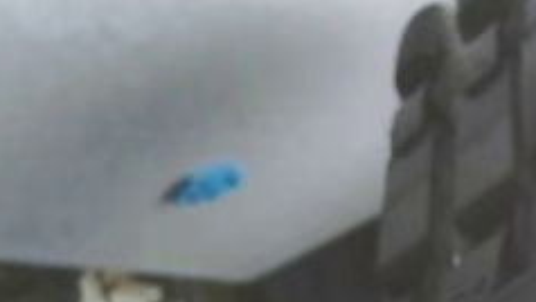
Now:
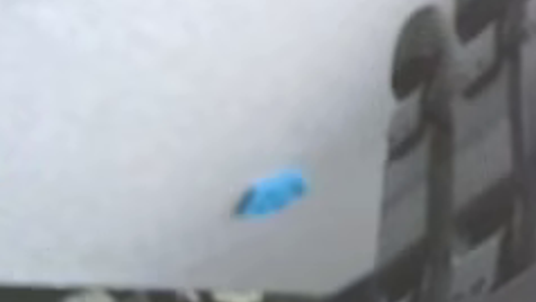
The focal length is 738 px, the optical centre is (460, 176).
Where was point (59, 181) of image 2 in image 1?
[3, 160]
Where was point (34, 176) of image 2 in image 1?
out of view
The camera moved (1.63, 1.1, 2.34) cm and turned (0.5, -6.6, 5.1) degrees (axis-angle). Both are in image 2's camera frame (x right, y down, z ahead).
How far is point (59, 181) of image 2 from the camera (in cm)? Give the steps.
Same point in image 1: (3, 160)
Lens distortion: small
Corrected for the turn = (3, 160) rotated by (-0.5, 6.6, -5.1) degrees = (114, 202)
Parallax in x = 114 - 59 = 55 px
Pixels from centre = 114 - 460 = -346 px
Depth = (focal length * move right - pixels from centre * move ahead) / parallax = (738 * 1.63 - (-346) * 2.34) / 55 = (1202.94 - (-809.64)) / 55 = 2012.58 / 55 = 36.6 cm
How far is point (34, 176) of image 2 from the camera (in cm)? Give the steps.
Same point in image 1: out of view, so can't triangulate
Estimated depth ≈ 35.4 cm
